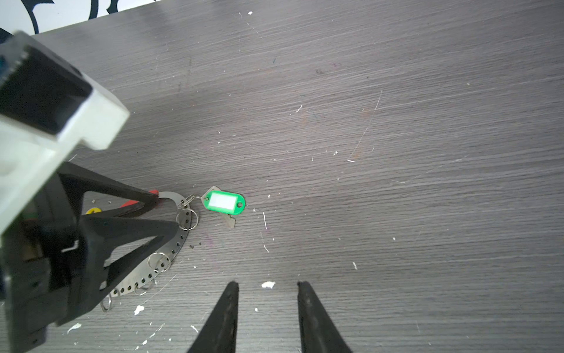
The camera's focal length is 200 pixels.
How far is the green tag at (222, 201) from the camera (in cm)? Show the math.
True size ≈ 5.2 cm
Edges: (201, 198), (244, 206)
Apparent size = √((244 − 201)² + (206 − 198)²) = 44 px
Depth = focal length × true size / apparent size = 200 × 5.2 / 44 = 23.6 cm
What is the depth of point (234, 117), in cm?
26.6
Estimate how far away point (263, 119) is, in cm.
25.5
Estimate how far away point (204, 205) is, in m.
0.227
